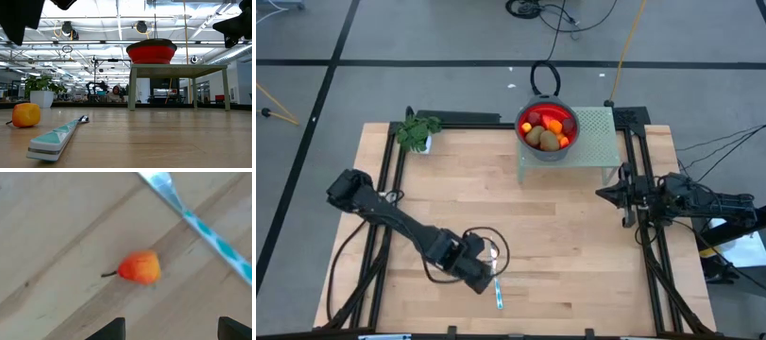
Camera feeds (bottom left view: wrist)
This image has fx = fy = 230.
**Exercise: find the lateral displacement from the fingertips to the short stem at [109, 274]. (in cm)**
left by 4.7 cm

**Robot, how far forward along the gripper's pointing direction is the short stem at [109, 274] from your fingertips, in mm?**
101 mm

